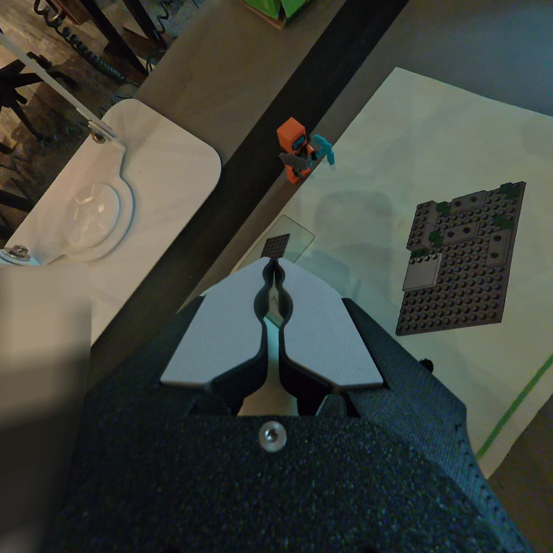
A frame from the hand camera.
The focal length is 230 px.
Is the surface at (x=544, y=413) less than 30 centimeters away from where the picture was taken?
yes
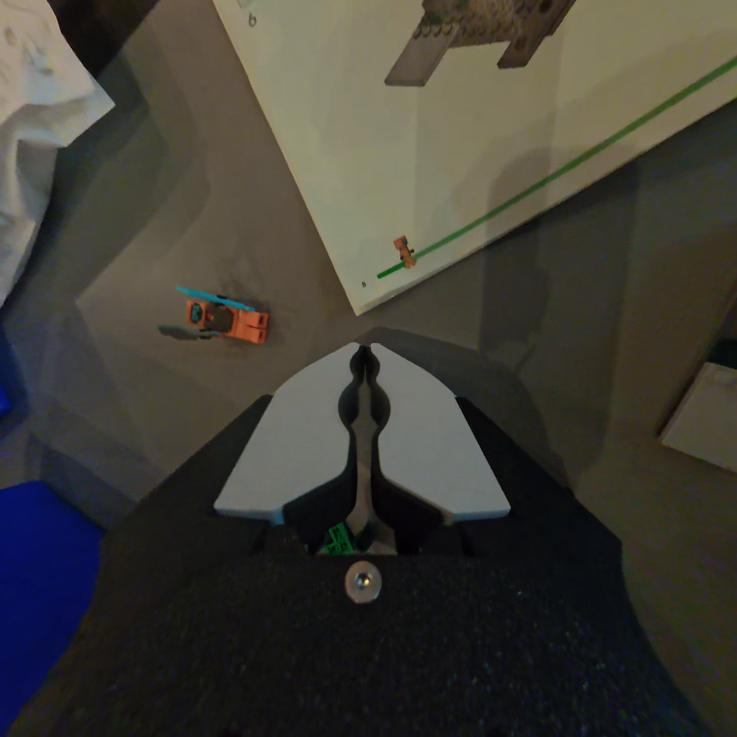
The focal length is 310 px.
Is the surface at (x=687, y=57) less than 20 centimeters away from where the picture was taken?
yes
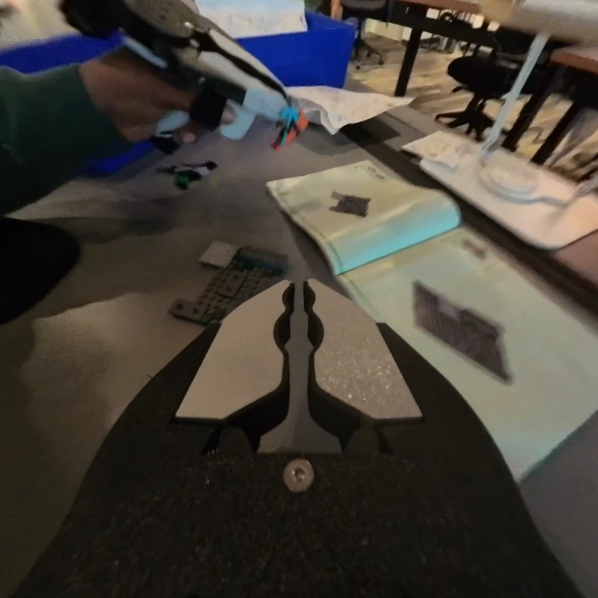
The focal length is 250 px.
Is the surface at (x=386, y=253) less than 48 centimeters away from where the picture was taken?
yes
